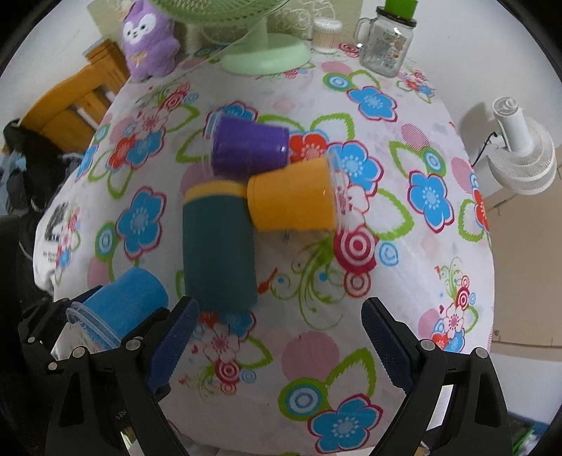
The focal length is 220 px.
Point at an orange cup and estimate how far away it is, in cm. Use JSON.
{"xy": [295, 196], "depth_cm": 16.8}
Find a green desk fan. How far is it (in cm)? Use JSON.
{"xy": [244, 56], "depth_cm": 28.1}
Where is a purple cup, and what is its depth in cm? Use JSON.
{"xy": [246, 148], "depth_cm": 18.7}
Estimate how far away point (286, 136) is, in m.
0.194
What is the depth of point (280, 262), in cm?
21.7
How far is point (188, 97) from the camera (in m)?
0.286
